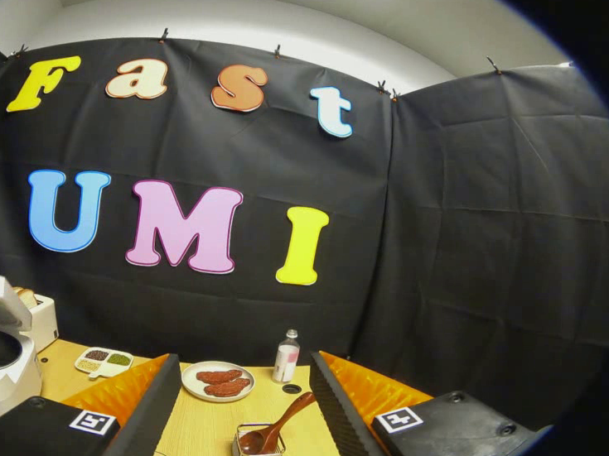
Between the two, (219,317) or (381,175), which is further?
(381,175)

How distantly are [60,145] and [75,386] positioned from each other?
2.845 feet

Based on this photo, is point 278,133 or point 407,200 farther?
point 407,200

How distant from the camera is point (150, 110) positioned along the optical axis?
0.736m

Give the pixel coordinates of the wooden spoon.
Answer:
(298, 407)

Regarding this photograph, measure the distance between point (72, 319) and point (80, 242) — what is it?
323mm

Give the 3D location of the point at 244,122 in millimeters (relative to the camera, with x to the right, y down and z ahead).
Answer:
(-202, -452, 906)

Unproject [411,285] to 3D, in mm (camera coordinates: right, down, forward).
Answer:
(435, 248, 976)

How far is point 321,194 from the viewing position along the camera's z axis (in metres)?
1.029

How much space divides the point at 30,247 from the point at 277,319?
3.127ft

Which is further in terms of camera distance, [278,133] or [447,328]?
[278,133]

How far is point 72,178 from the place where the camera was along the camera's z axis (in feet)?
1.988

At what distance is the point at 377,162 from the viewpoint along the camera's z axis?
1.199 metres

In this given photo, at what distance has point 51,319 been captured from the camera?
49.4 centimetres

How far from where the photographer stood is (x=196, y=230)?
809 mm

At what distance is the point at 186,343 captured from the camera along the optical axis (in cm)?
78.0

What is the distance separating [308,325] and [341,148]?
0.836m

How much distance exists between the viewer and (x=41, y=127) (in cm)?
50.4
